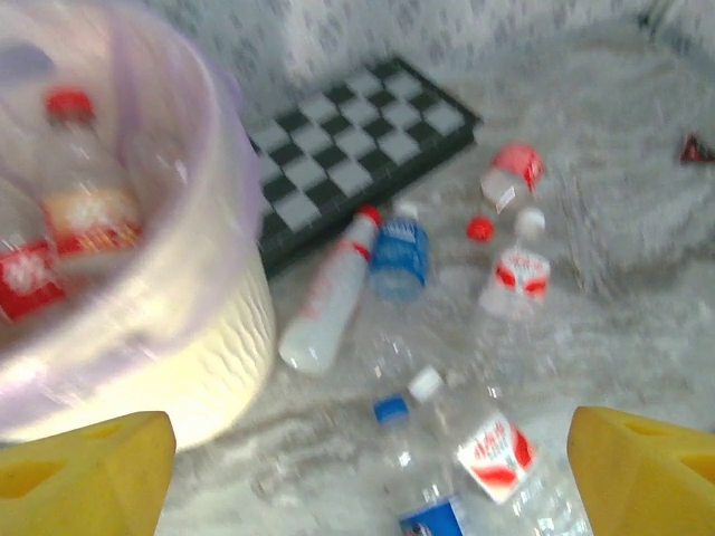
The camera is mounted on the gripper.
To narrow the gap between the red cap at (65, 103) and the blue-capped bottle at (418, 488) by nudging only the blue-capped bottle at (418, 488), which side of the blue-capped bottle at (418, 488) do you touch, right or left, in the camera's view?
right
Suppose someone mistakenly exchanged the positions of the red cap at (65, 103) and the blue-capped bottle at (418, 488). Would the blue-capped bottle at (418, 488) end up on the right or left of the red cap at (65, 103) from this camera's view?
left
